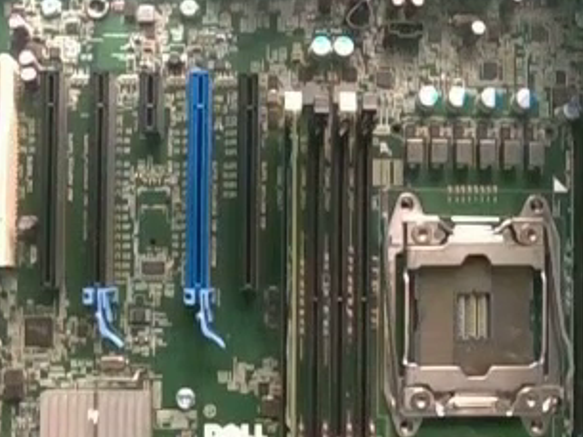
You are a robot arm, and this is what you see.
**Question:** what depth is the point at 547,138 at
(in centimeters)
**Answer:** roughly 33.3 centimeters

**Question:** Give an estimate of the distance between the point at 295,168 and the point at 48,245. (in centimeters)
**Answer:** roughly 10.8 centimeters

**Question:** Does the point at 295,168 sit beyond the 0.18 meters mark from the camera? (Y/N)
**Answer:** Y

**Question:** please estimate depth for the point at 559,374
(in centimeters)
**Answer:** roughly 32.1 centimeters

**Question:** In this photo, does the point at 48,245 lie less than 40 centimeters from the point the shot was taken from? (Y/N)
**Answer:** Y

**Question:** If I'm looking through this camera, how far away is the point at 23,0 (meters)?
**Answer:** roughly 0.327 meters

